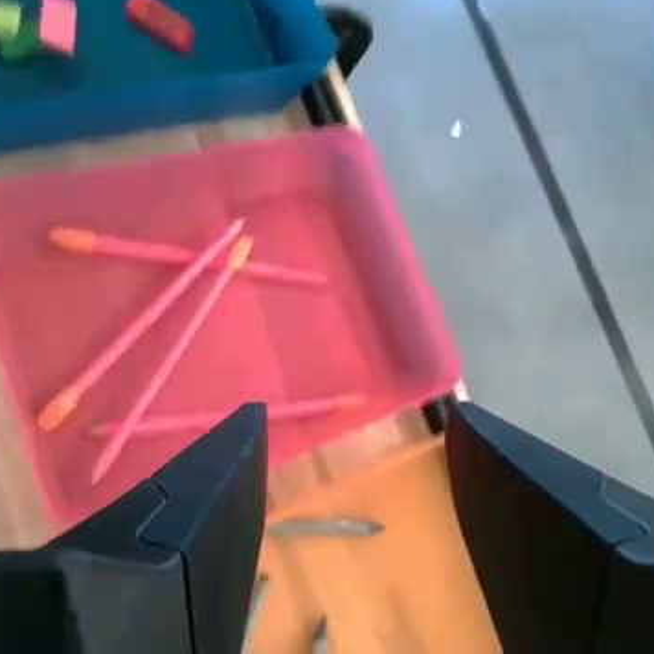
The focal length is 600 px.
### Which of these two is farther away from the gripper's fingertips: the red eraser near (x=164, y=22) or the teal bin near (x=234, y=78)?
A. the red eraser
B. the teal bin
A.

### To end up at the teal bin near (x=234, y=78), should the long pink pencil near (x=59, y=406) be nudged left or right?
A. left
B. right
B.

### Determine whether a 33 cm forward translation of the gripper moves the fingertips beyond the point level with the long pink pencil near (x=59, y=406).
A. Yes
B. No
A.

